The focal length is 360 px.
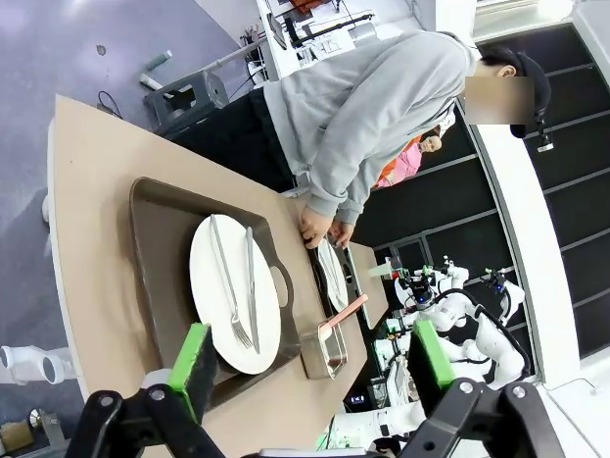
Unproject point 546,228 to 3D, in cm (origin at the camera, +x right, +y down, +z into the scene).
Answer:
(312.8, -2.0, 386.7)

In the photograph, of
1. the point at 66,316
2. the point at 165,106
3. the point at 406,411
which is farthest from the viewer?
the point at 165,106

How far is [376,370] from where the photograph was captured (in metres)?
2.170

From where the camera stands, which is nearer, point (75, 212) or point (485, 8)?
point (75, 212)

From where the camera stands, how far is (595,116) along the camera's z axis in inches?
144.44

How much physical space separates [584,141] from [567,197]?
2.894ft

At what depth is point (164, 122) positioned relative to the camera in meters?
1.861

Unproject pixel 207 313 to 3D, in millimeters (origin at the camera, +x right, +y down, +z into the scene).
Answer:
(-130, 111, 450)

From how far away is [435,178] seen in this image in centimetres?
452.2

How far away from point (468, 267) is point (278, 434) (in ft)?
14.344

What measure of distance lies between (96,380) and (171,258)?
0.200 metres

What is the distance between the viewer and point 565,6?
3.446 m

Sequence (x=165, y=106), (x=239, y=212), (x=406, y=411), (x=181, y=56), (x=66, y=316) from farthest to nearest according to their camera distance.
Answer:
1. (x=181, y=56)
2. (x=165, y=106)
3. (x=406, y=411)
4. (x=239, y=212)
5. (x=66, y=316)

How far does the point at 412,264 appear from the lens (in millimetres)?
4559

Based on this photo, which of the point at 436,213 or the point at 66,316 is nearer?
the point at 66,316

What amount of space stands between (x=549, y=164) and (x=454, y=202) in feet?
4.835

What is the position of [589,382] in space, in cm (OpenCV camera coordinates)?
(358.5, 192.7, 312.3)

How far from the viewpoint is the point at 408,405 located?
1132 millimetres

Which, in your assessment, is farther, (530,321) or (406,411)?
(530,321)

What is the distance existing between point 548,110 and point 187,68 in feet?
14.977

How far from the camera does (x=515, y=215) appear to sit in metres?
4.023

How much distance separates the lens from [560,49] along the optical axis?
3858 mm

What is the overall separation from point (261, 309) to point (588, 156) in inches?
203.16
